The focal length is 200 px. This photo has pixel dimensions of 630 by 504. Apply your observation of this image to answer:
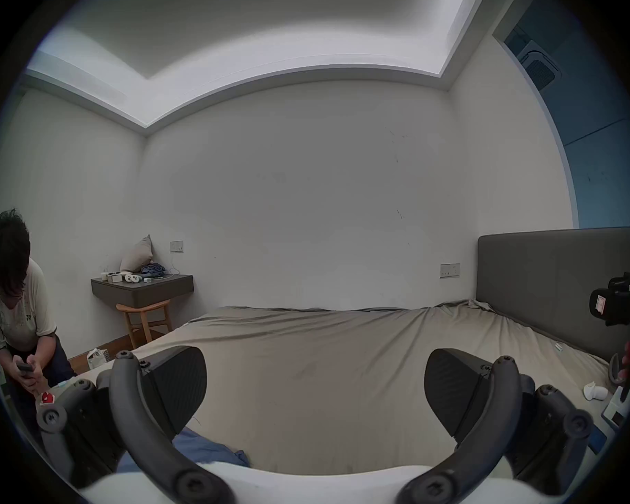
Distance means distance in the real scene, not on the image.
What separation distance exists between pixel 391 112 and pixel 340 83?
0.51 metres

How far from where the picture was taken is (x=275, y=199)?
133.7 cm

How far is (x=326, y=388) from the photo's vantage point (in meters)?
0.52

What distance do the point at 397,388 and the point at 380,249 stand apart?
91.6cm

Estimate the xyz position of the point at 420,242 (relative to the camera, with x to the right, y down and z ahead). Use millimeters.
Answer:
(725, -67, 1220)

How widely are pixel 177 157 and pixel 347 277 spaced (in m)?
1.89

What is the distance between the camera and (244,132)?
4.433ft

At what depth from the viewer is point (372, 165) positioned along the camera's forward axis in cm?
124.4

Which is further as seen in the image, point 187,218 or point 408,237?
point 187,218

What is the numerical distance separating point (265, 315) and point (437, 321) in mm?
1064

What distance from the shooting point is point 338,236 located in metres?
1.29

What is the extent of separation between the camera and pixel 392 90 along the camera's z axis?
118.7 centimetres

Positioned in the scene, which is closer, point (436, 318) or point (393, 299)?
point (436, 318)

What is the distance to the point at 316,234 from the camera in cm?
130.8

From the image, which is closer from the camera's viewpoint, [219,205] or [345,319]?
[345,319]

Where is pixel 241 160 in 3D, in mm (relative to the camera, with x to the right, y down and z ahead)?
(-577, -720, 1362)

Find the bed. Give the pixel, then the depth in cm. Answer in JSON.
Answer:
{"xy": [310, 347], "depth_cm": 80.2}

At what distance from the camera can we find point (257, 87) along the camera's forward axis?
4.154 ft
